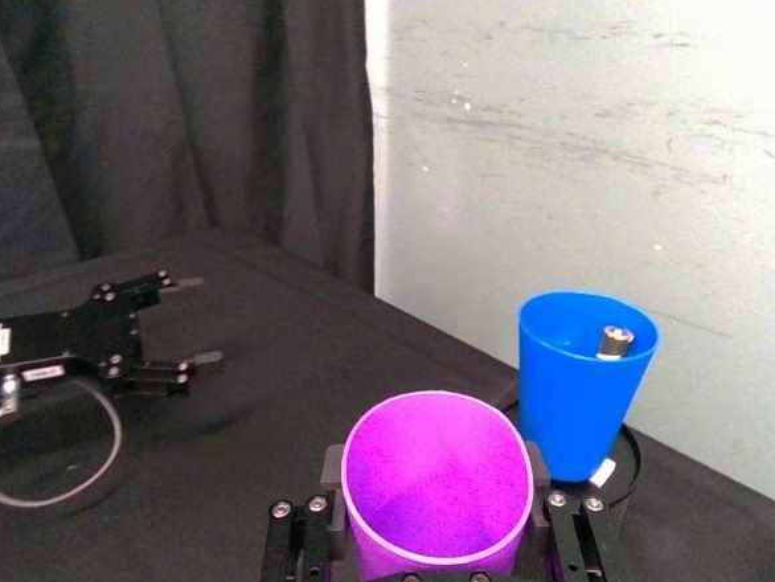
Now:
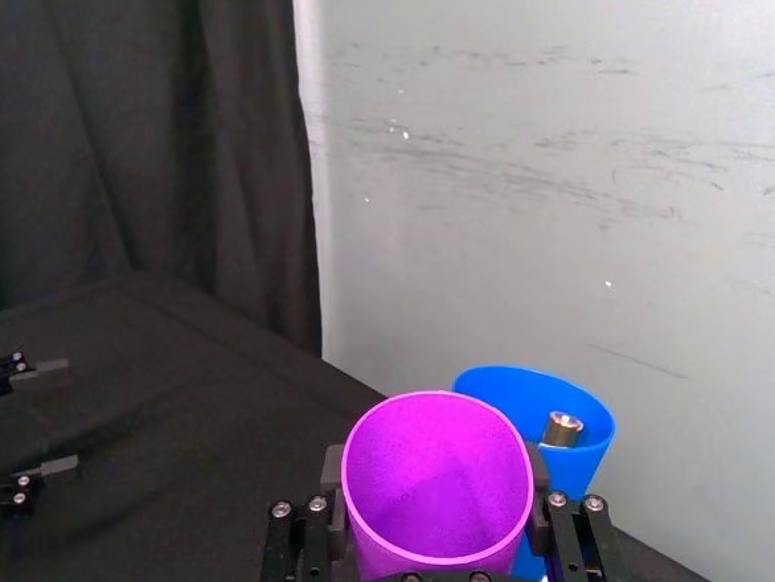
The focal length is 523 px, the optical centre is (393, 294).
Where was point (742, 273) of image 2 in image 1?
out of view
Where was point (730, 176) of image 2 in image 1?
out of view
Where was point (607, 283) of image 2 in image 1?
[657, 246]
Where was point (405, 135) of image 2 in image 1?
[466, 106]
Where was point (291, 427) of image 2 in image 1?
[372, 358]
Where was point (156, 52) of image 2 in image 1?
[242, 25]
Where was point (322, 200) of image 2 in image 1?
[381, 169]
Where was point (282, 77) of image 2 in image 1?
[352, 50]
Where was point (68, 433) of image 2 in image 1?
[179, 356]
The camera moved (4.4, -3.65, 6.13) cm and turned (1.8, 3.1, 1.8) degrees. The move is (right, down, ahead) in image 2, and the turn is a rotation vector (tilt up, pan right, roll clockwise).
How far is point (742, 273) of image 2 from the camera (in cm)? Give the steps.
In image 1: out of view, so can't triangulate
Depth by eye ≈ 52.6 cm
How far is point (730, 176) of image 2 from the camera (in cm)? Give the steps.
In image 1: out of view, so can't triangulate
Depth by eye ≈ 50.3 cm
